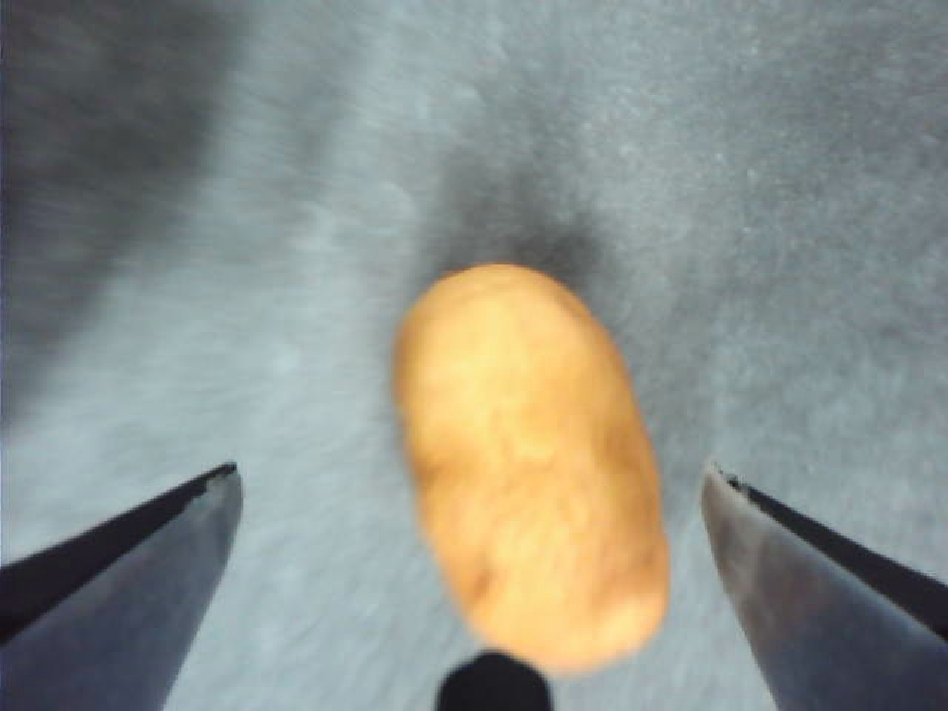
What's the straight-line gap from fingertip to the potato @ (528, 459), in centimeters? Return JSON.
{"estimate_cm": 1.7}
